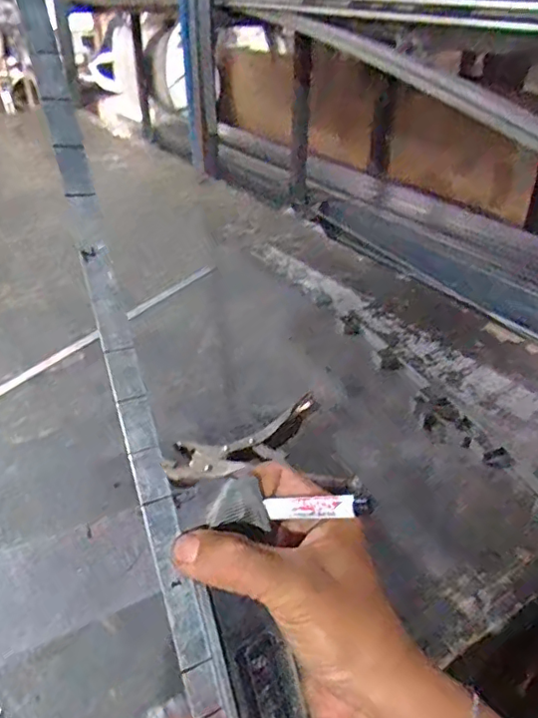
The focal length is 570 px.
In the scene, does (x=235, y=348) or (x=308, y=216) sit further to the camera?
(x=308, y=216)

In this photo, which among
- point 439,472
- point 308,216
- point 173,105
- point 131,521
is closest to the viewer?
point 131,521

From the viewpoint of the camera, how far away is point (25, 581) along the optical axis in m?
0.249

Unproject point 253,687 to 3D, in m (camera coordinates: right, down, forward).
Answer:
(-0.008, 0.165, 0.285)

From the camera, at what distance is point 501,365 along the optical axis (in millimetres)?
849

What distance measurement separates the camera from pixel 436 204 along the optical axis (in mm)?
1612

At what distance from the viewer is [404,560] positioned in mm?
521

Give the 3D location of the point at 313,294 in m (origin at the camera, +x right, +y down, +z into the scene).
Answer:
(0.075, -0.109, 0.962)

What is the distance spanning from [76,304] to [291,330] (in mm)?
352

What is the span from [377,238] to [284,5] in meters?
0.650

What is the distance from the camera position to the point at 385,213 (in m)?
1.679

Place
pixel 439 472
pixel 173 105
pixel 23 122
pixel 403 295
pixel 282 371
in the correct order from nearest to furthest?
pixel 439 472
pixel 282 371
pixel 403 295
pixel 23 122
pixel 173 105

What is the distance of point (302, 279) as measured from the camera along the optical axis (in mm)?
1002

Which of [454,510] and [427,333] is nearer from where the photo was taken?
[454,510]

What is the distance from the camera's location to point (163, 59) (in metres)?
2.375

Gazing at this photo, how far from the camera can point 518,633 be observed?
2.593ft

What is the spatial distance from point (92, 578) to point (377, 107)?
70.42 inches

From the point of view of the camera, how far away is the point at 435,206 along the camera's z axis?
63.34 inches

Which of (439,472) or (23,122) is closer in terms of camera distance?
(439,472)

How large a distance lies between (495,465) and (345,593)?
1.362 ft

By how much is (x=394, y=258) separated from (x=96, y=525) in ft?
4.632

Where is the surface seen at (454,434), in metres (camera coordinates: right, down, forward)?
(0.217, 0.088, 0.660)

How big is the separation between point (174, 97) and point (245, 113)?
1.072ft
